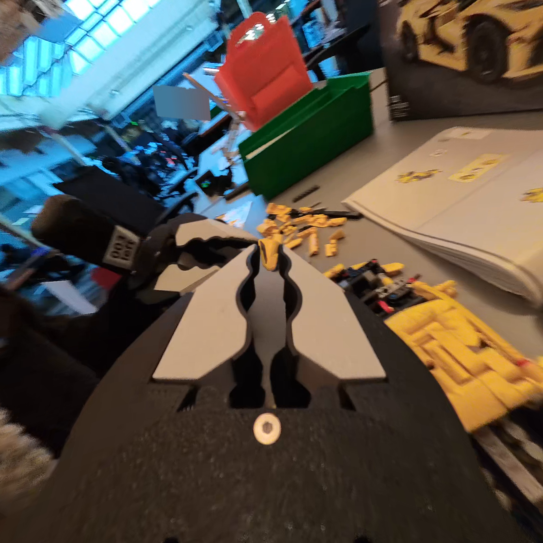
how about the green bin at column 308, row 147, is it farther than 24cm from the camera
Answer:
Yes
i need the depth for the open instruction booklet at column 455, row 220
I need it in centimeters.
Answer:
Close to 23.0cm.
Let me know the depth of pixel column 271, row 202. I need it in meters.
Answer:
0.517m.
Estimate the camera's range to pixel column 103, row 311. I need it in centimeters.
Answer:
Looks like 31.3cm.
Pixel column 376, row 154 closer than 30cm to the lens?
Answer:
No
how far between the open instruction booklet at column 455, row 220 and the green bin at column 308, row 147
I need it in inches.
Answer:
About 12.9in apart.
